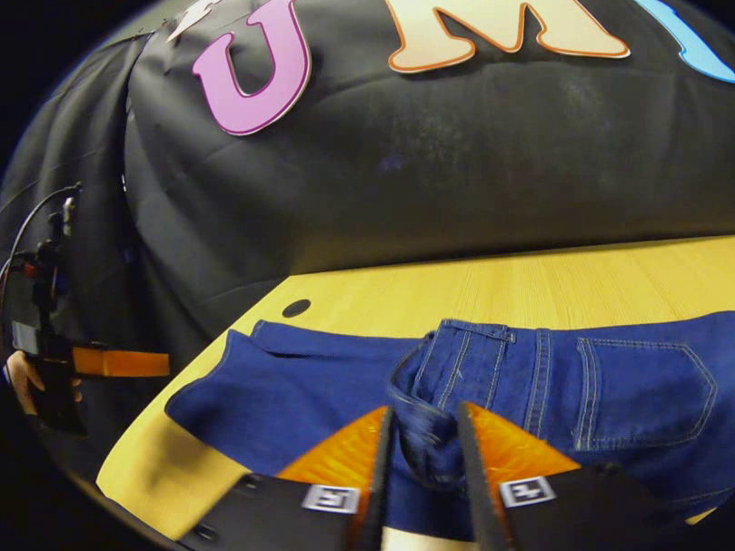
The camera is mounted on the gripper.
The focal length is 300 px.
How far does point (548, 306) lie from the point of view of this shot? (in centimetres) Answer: About 29.1 centimetres
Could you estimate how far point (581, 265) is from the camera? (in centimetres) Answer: About 33.0 centimetres
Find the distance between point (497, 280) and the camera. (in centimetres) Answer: About 37.7 centimetres
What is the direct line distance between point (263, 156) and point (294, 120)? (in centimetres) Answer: About 10.0 centimetres
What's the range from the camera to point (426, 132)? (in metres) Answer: About 0.360 metres
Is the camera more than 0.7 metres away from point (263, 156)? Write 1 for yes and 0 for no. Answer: 0
